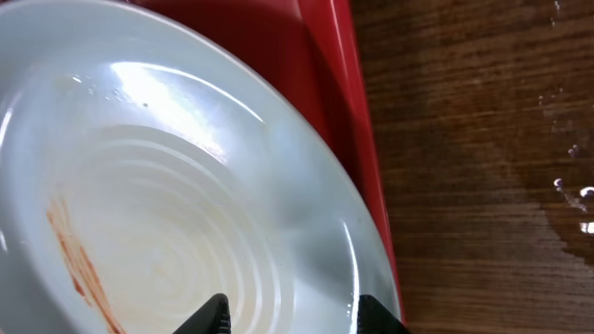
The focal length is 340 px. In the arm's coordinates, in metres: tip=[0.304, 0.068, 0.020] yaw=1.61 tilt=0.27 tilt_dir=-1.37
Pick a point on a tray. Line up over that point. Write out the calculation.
Tray: at (288, 36)
Going straight down, the gripper lands at: (311, 259)
Gap right in the picture ≈ -0.009 m
Gap up in the picture ≈ 0.068 m
Picture right, in the arm's axes = (cos(yaw), sin(yaw)) = (cos(1.61), sin(1.61)) = (-0.039, 0.999)
Picture up, in the arm's axes = (-sin(yaw), cos(yaw)) = (-0.999, -0.039)
Move = gap right · picture right + gap up · picture up = -0.009 · (-0.039, 0.999) + 0.068 · (-0.999, -0.039) = (-0.068, -0.012) m
Target = tip + move = (0.304, 0.068) + (-0.068, -0.012) = (0.236, 0.056) m
Length of the move = √((-0.068)² + (-0.012)²) = 0.069 m
Lined up to begin with (within 0.02 m)? 0.069 ≥ 0.02, so no
